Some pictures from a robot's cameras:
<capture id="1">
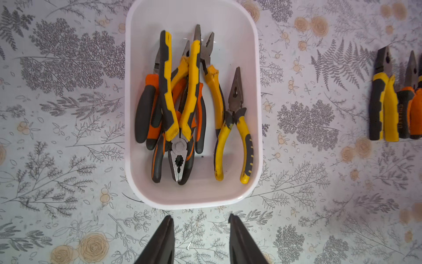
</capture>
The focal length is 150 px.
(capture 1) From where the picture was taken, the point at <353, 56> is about 28.5 cm away.
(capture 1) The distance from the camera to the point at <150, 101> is 17.9 cm.
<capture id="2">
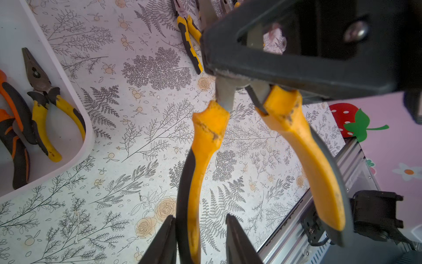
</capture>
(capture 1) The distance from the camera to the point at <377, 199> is 27.5 cm.
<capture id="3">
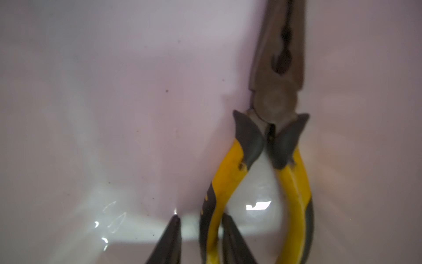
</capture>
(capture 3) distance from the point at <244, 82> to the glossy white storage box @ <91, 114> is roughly 8.4 cm
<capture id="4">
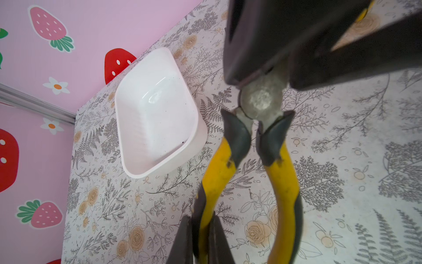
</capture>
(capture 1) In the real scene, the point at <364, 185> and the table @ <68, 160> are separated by 49.3 cm, point to point.
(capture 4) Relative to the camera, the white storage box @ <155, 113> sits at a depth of 34.2 cm.
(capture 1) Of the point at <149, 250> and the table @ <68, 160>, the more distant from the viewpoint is the table @ <68, 160>.
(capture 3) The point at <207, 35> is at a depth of 6.8 cm.
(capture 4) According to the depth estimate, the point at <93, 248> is 31.3 cm from the camera.
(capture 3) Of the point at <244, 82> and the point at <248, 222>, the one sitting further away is the point at <248, 222>.
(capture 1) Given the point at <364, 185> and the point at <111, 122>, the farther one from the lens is the point at <364, 185>.
